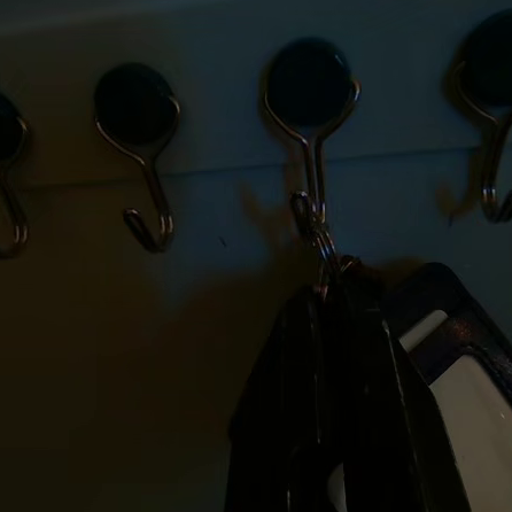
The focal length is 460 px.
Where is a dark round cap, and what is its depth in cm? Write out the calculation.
Location: (136, 111)
Edge pixels: (125, 64), (143, 143)
Size in pixels = √((143 − 125)² + (143 − 64)²) = 81 px
True size ≈ 1.7 cm
Depth = focal length × true size ÷ size in pixels = 460 × 1.7 ÷ 81 = 9.7 cm
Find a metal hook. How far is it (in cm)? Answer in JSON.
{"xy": [158, 243], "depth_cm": 12.1}
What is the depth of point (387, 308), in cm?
10.5
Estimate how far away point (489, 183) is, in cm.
10.7
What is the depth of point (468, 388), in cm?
10.2
